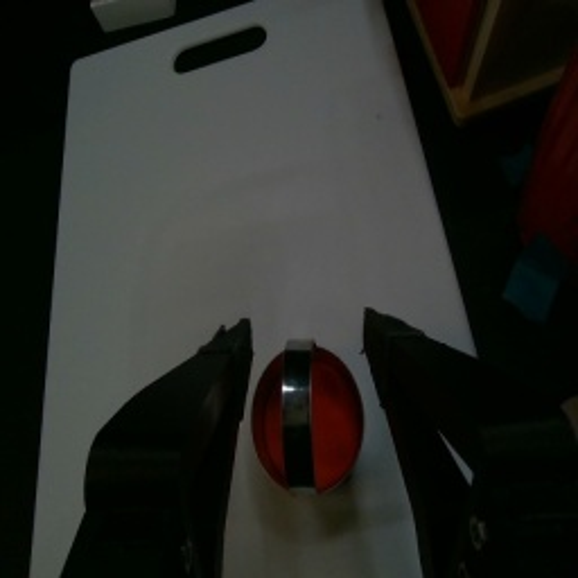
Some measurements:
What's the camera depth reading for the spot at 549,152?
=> That's 166mm.
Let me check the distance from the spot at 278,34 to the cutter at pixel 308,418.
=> roughly 238mm
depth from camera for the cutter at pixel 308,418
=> That's 138mm.
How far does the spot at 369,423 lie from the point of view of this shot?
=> It's 194mm away.
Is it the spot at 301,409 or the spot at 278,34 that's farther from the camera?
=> That's the spot at 278,34.
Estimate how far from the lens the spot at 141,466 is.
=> Close to 70mm.
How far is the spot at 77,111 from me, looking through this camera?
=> The spot at 77,111 sits about 290mm away.
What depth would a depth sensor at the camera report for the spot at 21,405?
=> Close to 227mm.
